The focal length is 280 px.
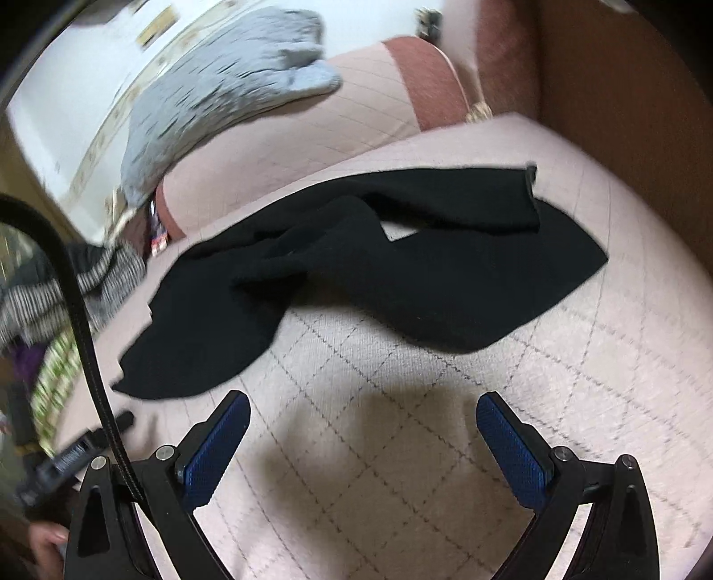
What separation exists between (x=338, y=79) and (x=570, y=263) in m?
0.462

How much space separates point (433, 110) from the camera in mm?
357

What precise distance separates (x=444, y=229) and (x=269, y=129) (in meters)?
0.430

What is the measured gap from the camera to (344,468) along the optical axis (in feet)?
0.440

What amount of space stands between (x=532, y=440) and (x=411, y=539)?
77 millimetres

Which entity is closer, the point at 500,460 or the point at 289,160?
the point at 500,460

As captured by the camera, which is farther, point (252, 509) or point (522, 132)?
point (522, 132)

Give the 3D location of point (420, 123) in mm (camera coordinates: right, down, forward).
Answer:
(108, -332, 379)

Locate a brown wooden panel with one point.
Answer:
(624, 112)

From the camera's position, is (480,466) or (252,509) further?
(252,509)

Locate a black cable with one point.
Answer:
(85, 321)

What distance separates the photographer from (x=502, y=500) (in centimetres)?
9.2

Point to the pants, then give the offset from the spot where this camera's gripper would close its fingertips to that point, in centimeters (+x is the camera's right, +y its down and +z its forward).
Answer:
[357,272], offset (-0.1, -6.2, 2.8)

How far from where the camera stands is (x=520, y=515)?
0.274 ft

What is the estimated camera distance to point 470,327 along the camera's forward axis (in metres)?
0.146

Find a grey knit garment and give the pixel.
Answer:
[223,85]

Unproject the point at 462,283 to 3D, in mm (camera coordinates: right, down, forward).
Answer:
(67, -21, 164)

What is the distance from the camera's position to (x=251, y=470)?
15.4cm

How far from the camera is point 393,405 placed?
0.479 feet

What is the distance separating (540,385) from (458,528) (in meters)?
0.082

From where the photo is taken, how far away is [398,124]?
1.268 ft
